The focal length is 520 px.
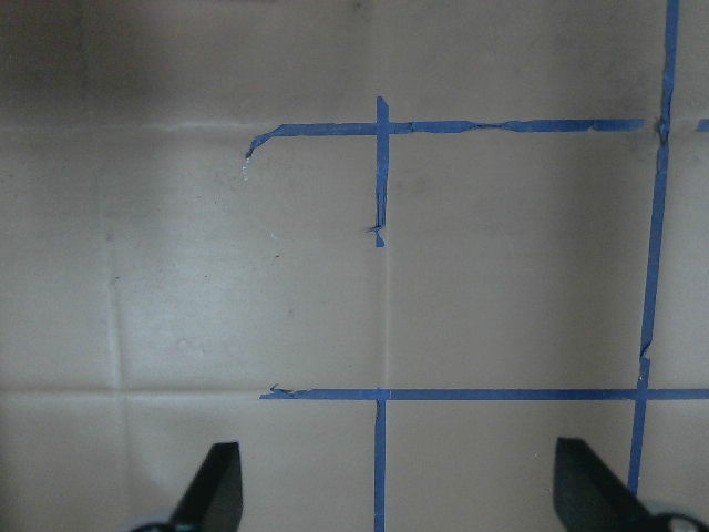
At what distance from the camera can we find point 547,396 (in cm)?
47.6

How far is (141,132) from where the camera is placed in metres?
0.445

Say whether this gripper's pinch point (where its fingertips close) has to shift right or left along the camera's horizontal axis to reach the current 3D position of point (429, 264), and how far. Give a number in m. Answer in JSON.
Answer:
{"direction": "right", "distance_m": 0.053}

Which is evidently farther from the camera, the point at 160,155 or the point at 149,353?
the point at 149,353

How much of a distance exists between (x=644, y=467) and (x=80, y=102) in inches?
24.01

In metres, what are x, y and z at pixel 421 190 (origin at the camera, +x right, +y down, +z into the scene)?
(0.056, -0.066, 0.447)

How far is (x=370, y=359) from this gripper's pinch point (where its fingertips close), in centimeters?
31.6

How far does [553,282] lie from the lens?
458 millimetres

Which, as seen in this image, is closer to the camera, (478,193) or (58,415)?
(478,193)

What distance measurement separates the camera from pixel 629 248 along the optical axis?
1.480 ft

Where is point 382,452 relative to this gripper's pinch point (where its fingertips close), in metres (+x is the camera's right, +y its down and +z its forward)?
(0.013, 0.120, 0.329)

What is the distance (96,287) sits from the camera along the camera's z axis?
470 millimetres

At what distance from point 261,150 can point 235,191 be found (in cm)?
4.3

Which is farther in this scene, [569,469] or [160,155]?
[160,155]

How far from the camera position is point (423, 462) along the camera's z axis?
490mm

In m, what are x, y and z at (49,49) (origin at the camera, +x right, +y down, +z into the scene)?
(-0.261, -0.184, 0.435)

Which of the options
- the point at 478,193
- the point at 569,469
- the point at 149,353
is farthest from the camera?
the point at 149,353

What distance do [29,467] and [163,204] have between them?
0.298m

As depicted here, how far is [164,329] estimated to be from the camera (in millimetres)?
475

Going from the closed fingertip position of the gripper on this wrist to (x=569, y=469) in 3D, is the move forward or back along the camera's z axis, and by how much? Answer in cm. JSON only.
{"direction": "back", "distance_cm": 2.6}

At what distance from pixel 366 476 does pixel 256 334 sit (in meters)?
0.173

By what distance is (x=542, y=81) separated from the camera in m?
0.430

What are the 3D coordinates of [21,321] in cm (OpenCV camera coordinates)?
(-31.2, 5.2, 47.7)

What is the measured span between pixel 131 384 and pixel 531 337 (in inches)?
14.71

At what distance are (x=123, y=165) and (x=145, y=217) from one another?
0.159ft

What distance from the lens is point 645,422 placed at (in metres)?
0.478

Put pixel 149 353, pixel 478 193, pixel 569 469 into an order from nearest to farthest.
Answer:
pixel 569 469
pixel 478 193
pixel 149 353
